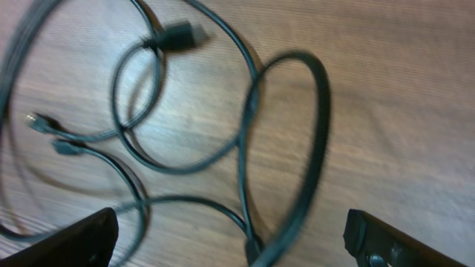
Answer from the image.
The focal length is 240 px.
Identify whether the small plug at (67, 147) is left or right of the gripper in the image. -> left
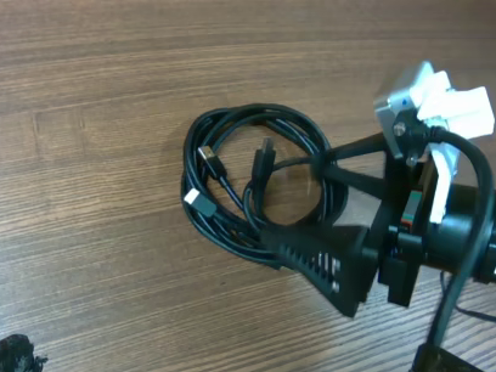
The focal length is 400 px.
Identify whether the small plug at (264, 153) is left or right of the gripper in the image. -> right
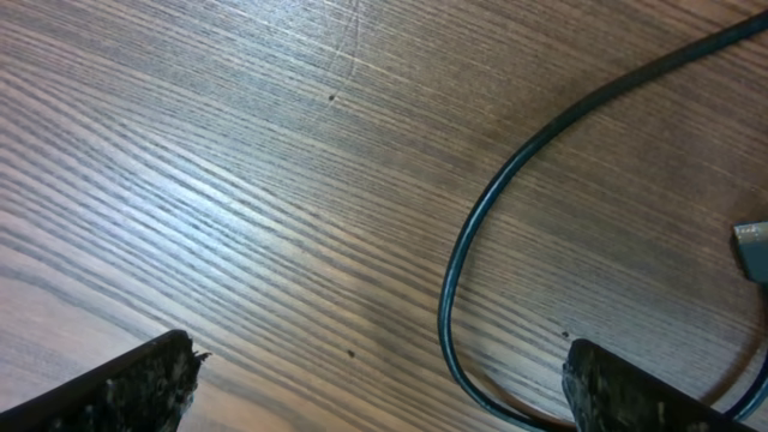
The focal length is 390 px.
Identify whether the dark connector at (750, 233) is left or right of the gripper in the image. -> right
